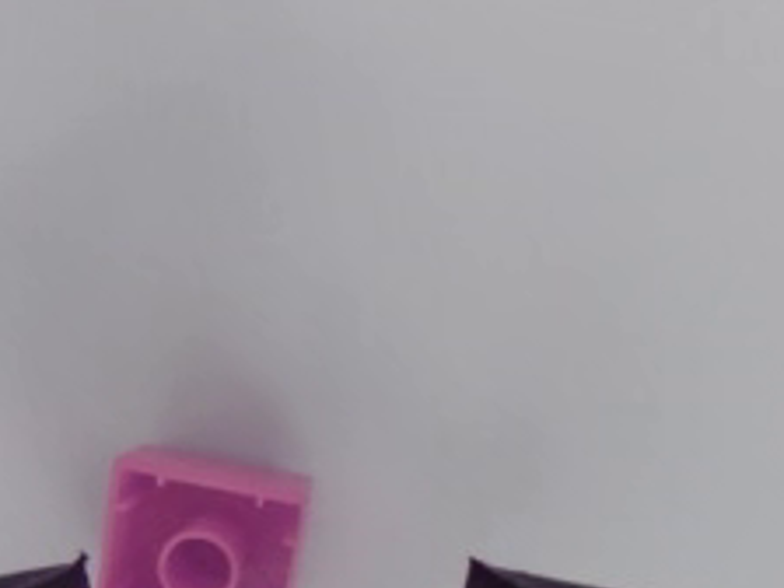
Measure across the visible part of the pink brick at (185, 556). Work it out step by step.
True size ≈ 3.1 cm
Opposite edges: (107, 543), (293, 576)
Size in pixels = sqrt((293 - 107)^2 + (576 - 543)^2) = 189 px
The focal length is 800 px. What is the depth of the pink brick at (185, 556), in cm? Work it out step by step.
Depth = focal length * true size / size in pixels = 800 * 3.1 / 189 = 13.1 cm
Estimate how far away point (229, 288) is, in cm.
14.2
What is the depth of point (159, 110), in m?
0.14
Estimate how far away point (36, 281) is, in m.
0.14
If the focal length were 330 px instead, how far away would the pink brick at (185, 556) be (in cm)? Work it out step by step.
Depth = focal length * true size / size in pixels = 330 * 3.1 / 189 = 5.4 cm
